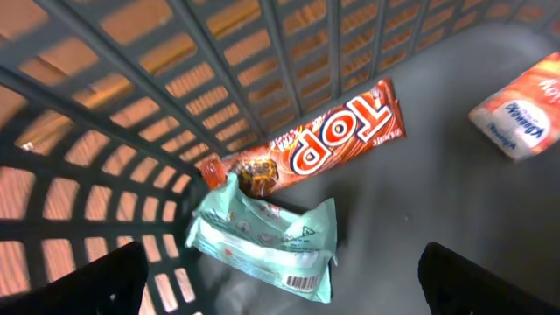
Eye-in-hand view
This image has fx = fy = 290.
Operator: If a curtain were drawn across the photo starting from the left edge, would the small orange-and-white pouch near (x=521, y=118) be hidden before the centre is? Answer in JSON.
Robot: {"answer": "no"}
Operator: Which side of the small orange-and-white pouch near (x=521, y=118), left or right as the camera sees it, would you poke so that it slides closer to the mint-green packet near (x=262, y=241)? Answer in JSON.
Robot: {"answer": "right"}
